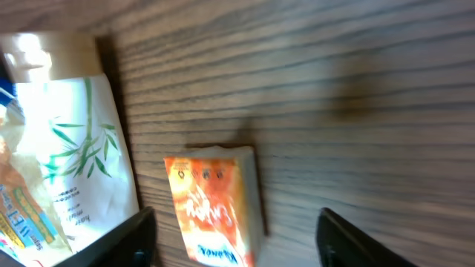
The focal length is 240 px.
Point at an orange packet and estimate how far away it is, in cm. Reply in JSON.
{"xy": [211, 173], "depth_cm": 13.1}
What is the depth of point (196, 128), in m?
0.161
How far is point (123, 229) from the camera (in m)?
0.073
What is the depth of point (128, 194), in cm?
18.6
